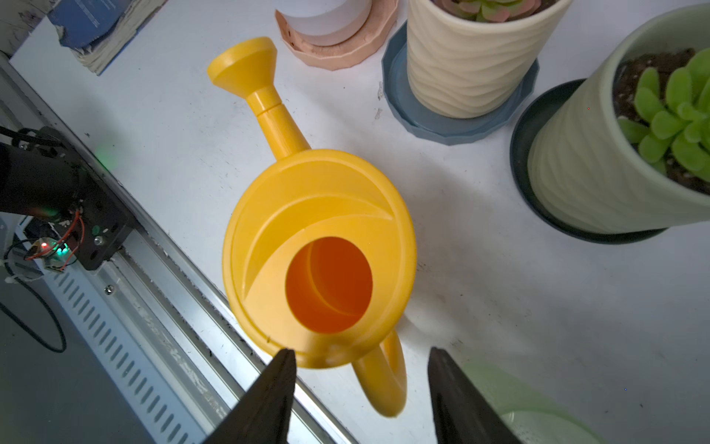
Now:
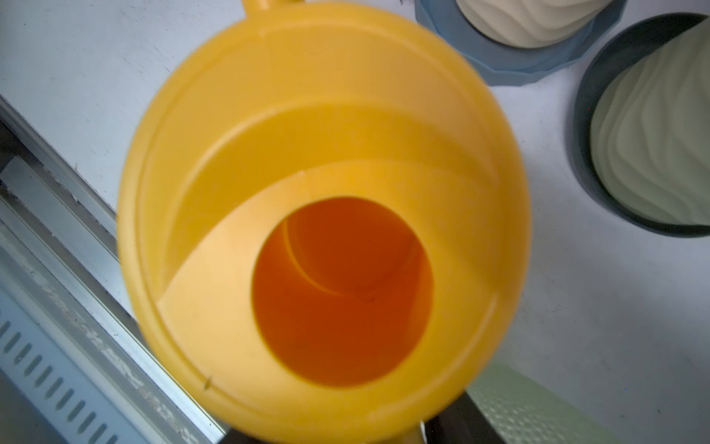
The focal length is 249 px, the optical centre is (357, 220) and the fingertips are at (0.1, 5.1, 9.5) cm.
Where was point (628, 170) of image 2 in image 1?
[554, 197]
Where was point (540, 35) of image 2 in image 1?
[474, 110]
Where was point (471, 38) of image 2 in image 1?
[431, 116]
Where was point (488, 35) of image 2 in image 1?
[440, 114]
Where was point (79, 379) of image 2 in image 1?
[163, 388]
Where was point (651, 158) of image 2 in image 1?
[560, 187]
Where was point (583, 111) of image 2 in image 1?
[520, 156]
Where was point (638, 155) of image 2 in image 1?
[554, 186]
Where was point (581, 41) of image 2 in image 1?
[510, 107]
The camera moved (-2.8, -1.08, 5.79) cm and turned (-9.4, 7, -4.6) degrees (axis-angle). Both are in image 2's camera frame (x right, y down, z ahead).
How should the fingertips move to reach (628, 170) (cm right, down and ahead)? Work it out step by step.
Match in image 1: (554, 197)
Lens distortion: small
Corrected for the turn = (554, 197) rotated by (9.4, -7, 4.6) degrees = (515, 172)
Parallax in x = 515 - 628 = -113 px
Pixels from centre = 515 - 357 = 158 px
Depth = (focal length * move right - pixels from centre * move ahead) / parallax = (249 * (-2.8) - 158 * 5.79) / (-113) = (-697.2 - 914.82) / (-113) = -1612.02 / (-113) = 14.3 cm
Right of the camera ~ 15.6 cm
Down from the camera ~ -2.7 cm
From the fingertips = (right, down, depth) - fingertips = (15.6, -2.7, 14.3) - (0.1, 5.1, 9.5) = (15.5, -7.8, 4.8) cm
If I closed now, would that point be between the fingertips? no
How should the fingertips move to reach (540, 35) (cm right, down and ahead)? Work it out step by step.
Match in image 1: (474, 110)
Lens distortion: small
Corrected for the turn = (474, 110) rotated by (9.4, -7, 4.6) degrees = (457, 74)
Parallax in x = 457 - 540 = -83 px
Pixels from centre = 457 - 357 = 100 px
Depth = (focal length * move right - pixels from centre * move ahead) / parallax = (249 * (-2.8) - 100 * 5.79) / (-83) = (-697.2 - 579) / (-83) = -1276.2 / (-83) = 15.4 cm
Right of the camera ~ 11.3 cm
Down from the camera ~ -10.7 cm
From the fingertips = (right, down, depth) - fingertips = (11.3, -10.7, 15.4) - (0.1, 5.1, 9.5) = (11.2, -15.8, 5.9) cm
If I closed now, would that point be between the fingertips? no
